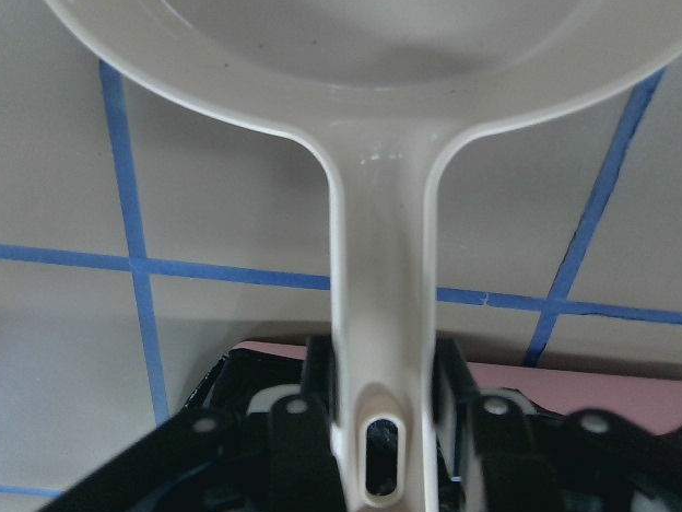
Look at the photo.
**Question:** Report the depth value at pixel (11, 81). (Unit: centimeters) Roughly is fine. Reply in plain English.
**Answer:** The distance from the camera to pixel (11, 81) is 23 centimeters.

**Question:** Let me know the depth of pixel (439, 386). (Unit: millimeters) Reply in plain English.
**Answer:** Pixel (439, 386) lies at roughly 138 millimeters from the camera.

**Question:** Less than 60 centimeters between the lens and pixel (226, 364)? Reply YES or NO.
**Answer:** YES

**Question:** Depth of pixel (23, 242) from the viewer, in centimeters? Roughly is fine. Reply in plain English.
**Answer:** Measured from the camera, pixel (23, 242) is 27 centimeters away.

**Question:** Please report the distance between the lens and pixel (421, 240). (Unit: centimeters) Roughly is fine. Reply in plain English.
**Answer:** Pixel (421, 240) appears at a camera distance of 15 centimeters.

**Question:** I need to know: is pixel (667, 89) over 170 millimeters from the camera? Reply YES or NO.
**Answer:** YES

